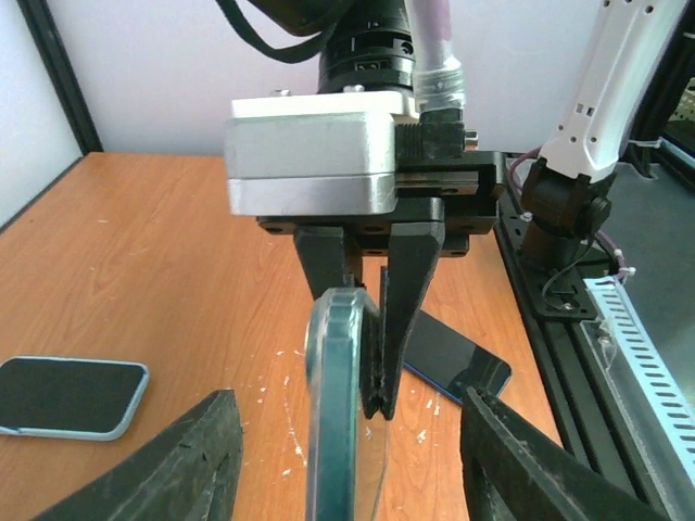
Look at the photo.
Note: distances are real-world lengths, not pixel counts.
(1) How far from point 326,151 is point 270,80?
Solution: About 70.4 centimeters
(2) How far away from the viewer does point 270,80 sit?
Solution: About 72.7 centimeters
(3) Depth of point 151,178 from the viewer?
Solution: About 71.8 centimeters
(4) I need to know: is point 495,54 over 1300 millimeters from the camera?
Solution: No
